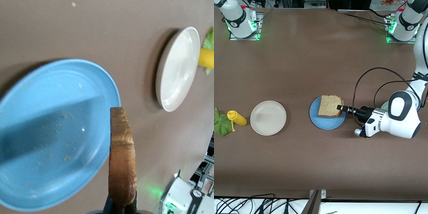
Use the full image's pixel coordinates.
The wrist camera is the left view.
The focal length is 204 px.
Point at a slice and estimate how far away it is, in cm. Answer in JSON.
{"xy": [121, 154], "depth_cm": 12.5}
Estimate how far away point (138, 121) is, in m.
0.466
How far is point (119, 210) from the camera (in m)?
0.126
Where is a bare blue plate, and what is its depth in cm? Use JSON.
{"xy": [33, 149], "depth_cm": 24.9}
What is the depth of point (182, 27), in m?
0.485
